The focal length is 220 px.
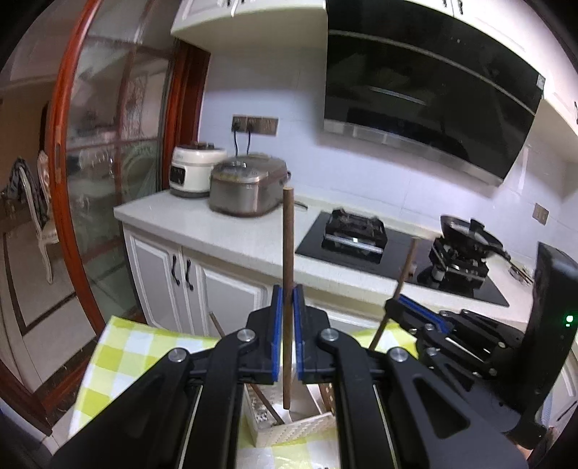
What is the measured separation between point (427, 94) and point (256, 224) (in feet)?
2.666

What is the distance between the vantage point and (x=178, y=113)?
3.346 feet

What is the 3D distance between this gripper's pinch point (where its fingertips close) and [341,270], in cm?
46.4

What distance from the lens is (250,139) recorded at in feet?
3.488

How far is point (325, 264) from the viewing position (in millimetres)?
588

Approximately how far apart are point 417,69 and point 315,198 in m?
0.766

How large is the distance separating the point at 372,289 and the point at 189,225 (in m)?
0.587

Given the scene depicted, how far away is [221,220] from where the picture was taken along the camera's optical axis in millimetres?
762

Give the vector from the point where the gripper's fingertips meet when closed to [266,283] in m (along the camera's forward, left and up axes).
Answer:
(0.494, 0.062, -0.095)

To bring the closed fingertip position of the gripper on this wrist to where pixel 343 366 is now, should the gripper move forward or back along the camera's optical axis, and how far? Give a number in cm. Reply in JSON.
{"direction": "back", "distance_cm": 6.8}

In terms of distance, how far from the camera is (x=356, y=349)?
0.232 feet

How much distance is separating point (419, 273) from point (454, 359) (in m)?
0.599

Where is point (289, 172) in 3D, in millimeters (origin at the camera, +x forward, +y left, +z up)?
(975, -6, 295)

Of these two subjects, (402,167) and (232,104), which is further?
(232,104)

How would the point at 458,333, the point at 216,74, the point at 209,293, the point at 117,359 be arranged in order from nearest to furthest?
the point at 458,333
the point at 117,359
the point at 209,293
the point at 216,74

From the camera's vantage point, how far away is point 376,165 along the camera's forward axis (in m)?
0.935

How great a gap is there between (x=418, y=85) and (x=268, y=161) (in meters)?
0.660

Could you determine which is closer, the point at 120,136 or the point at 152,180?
the point at 120,136

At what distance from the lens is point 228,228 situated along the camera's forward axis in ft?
2.322

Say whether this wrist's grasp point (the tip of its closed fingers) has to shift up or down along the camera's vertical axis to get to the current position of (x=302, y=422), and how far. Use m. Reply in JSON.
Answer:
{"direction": "down", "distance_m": 0.159}

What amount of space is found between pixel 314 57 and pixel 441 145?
709 millimetres

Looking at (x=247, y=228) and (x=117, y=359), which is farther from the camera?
(x=247, y=228)

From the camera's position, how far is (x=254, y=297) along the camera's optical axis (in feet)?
2.172

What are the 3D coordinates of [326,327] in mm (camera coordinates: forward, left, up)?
(89, -16, -39)

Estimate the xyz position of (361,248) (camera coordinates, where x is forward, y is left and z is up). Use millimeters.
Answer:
(698, -238, -36)

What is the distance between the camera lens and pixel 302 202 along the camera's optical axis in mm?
1059

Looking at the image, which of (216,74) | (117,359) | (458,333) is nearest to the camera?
(458,333)
